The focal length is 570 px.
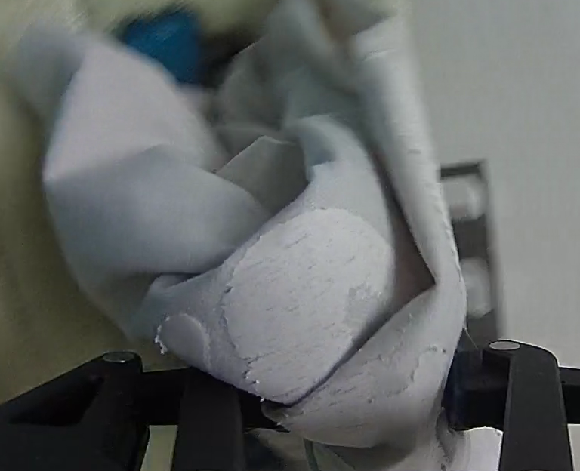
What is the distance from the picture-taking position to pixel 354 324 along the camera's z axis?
0.09m

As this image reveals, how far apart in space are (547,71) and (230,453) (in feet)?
1.83

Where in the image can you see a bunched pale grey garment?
[188,205]

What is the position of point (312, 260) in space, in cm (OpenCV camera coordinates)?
(0.4, 0.4, 9.2)

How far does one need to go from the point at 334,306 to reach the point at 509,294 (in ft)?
1.40

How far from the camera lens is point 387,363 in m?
0.09

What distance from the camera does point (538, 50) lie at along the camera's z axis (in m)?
0.53

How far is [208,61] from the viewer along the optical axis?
0.22 m

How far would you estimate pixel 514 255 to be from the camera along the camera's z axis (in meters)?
0.48

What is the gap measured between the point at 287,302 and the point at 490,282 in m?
0.43

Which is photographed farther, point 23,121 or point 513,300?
point 513,300

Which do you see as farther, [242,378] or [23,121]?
[23,121]

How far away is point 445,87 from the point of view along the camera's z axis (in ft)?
1.86

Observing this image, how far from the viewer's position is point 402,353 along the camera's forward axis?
0.09 meters

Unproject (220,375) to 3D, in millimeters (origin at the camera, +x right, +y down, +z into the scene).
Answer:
(-12, 23, 91)

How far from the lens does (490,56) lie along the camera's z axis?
0.55m
